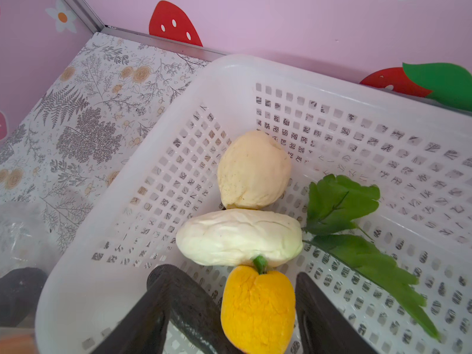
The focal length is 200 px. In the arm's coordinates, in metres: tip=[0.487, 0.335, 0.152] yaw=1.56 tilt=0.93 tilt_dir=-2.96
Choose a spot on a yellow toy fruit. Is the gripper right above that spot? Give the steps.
Yellow toy fruit: at (259, 299)
Going straight down, the gripper lands at: (254, 279)
Gap right in the image ~ 0.003 m
Gap up in the image ~ -0.013 m
Image right, in the arm's axes = (cos(yaw), sin(yaw)) = (cos(1.56), sin(1.56)) = (0.011, 1.000)
Image up, in the arm's axes = (-sin(yaw), cos(yaw)) = (-1.000, 0.011)
Move = gap right * image right + gap up * image up = 0.003 * (0.011, 1.000) + (-0.013) * (-1.000, 0.011) = (0.013, 0.003) m
Goal = tip + move = (0.487, 0.335) + (0.013, 0.003) = (0.500, 0.338) m
Length of the move = sqrt(0.013**2 + 0.003**2) = 0.013 m
Lined up (within 0.02 m)? 0.013 < 0.02, so yes
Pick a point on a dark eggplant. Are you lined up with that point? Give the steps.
Dark eggplant: at (194, 312)
Going straight down, the gripper lands at: (254, 279)
Gap right in the image ~ -0.061 m
Gap up in the image ~ -0.027 m
Image right, in the arm's axes = (cos(yaw), sin(yaw)) = (cos(1.56), sin(1.56)) = (0.011, 1.000)
Image up, in the arm's axes = (-sin(yaw), cos(yaw)) = (-1.000, 0.011)
Move = gap right * image right + gap up * image up = -0.061 * (0.011, 1.000) + (-0.027) * (-1.000, 0.011) = (0.026, -0.061) m
Goal = tip + move = (0.487, 0.335) + (0.026, -0.061) = (0.513, 0.274) m
Length of the move = sqrt(0.026**2 + (-0.061)**2) = 0.066 m
Lined up (within 0.02 m)? 0.066 >= 0.02, so no
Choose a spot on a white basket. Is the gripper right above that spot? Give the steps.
White basket: at (440, 159)
Going straight down, the gripper lands at: (254, 279)
Gap right in the image ~ 0.135 m
Gap up in the image ~ 0.069 m
Image right, in the arm's axes = (cos(yaw), sin(yaw)) = (cos(1.56), sin(1.56)) = (0.011, 1.000)
Image up, in the arm's axes = (-sin(yaw), cos(yaw)) = (-1.000, 0.011)
Move = gap right * image right + gap up * image up = 0.135 * (0.011, 1.000) + 0.069 * (-1.000, 0.011) = (-0.068, 0.136) m
Goal = tip + move = (0.487, 0.335) + (-0.068, 0.136) = (0.419, 0.471) m
Length of the move = sqrt((-0.068)**2 + 0.136**2) = 0.152 m
Lined up (within 0.02 m)? 0.152 >= 0.02, so no
